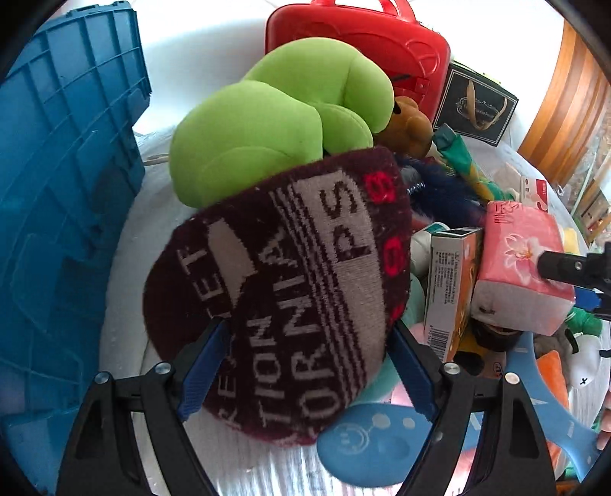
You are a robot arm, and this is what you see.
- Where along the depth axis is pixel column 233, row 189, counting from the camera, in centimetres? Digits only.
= 11.4
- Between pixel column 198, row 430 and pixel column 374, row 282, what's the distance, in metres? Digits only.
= 0.192
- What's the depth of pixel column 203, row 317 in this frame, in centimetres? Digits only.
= 10.8
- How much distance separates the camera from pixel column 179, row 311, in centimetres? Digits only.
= 11.0
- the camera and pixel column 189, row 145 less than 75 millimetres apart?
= No
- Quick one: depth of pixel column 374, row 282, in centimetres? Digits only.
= 9.1
